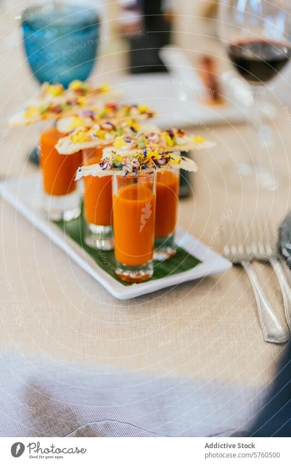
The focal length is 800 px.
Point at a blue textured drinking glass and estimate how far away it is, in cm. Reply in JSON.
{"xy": [60, 42], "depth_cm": 99.6}
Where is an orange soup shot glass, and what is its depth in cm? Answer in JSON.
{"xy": [134, 226], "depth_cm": 72.0}
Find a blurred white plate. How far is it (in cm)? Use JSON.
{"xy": [185, 94], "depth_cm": 110.4}
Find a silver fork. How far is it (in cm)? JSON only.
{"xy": [244, 258], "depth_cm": 76.0}
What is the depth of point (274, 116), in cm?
107.1
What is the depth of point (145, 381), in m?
0.66
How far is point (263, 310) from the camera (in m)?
0.71
